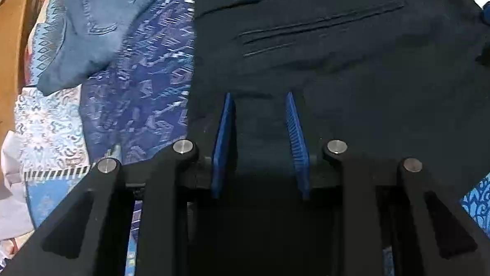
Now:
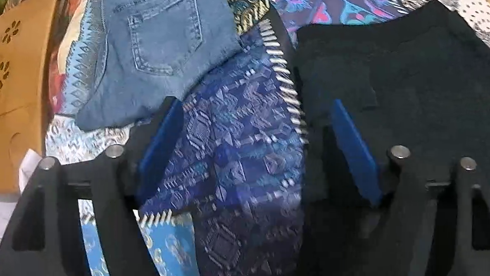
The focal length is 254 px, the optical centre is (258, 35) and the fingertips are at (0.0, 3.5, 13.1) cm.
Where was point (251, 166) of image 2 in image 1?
[158, 81]
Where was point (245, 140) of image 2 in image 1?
[157, 59]
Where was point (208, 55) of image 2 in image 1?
[139, 1]
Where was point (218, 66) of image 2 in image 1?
[146, 8]
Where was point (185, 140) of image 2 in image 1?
[116, 77]
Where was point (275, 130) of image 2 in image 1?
[182, 47]
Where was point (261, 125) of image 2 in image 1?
[171, 43]
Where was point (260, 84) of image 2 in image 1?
[172, 10]
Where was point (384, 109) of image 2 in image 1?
[272, 2]
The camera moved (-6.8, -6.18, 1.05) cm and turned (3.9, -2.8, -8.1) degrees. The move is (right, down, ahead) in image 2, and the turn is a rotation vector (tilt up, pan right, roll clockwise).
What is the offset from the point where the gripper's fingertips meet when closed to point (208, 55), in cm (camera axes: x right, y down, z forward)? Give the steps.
Same point in image 1: (139, 1)
Lens distortion: too large to triangulate
Estimated depth ~ 28.1 cm
Right of the camera = (x - centre x) * depth / focal length = (208 - 258) * 28.1 / 254 = -5.5 cm
Down from the camera = (y - centre y) * depth / focal length = (55 - 35) * 28.1 / 254 = 2.2 cm
From the fingertips = (right, down, depth) - fingertips = (-5.5, 2.2, 28.1) - (0.0, 3.5, 13.1) = (-5.5, -1.3, 15.0) cm
Would closing now pinch that exact spot? no
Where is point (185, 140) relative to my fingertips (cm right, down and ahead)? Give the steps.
Same point in image 1: (116, 77)
Lens distortion: too large to triangulate
Estimated depth ~ 22.1 cm
Right of the camera ~ -7.0 cm
Down from the camera ~ 10.0 cm
From the fingertips = (right, down, depth) - fingertips = (-7.0, 10.0, 22.1) - (0.0, 3.5, 13.1) = (-7.0, 6.5, 9.0) cm
Would closing now pinch that exact spot? no
